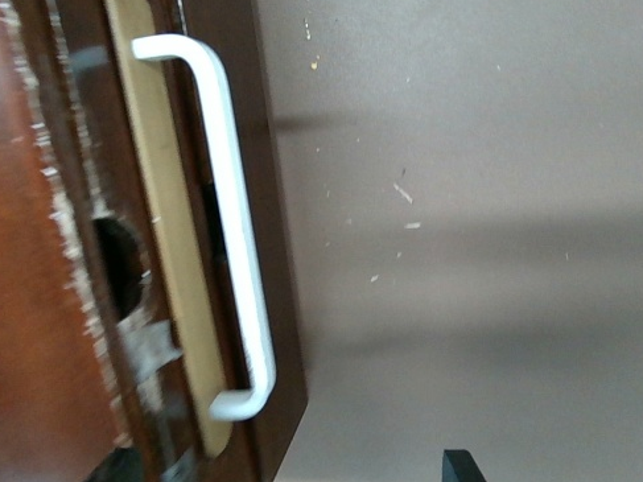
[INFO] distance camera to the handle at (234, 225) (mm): 202
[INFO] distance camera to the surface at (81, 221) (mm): 166
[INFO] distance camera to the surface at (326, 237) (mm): 367
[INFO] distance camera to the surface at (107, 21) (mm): 181
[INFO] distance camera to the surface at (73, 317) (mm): 172
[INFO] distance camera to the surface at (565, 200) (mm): 326
